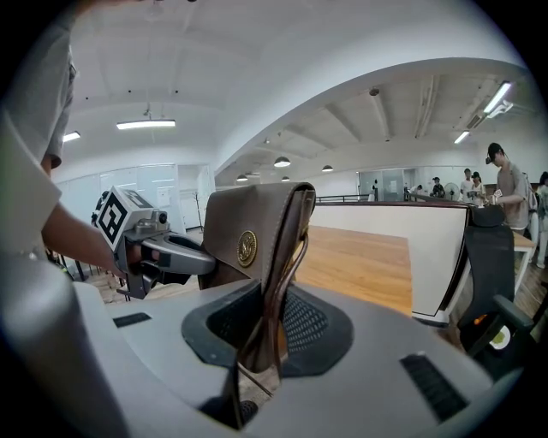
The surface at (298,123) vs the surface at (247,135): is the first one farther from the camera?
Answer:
yes
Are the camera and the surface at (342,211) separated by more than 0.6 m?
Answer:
yes
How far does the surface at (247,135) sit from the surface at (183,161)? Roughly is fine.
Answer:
approx 2.3 m
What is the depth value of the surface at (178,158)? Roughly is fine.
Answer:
The depth is 3.0 m.
